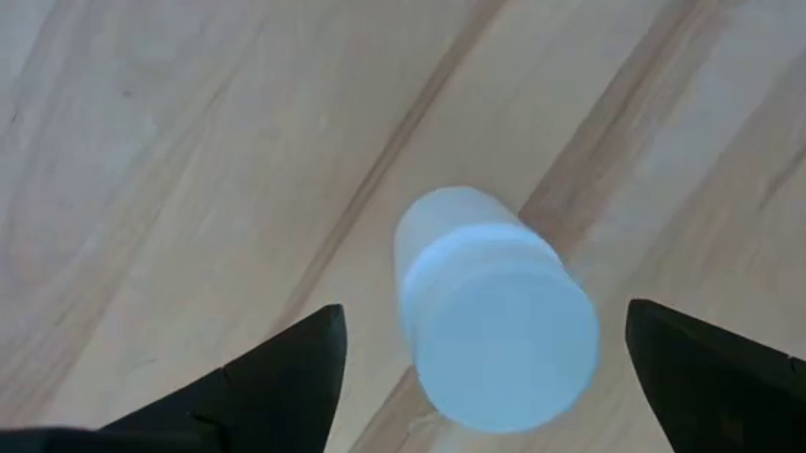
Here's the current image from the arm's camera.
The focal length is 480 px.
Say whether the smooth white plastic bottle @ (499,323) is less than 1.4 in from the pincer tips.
Yes
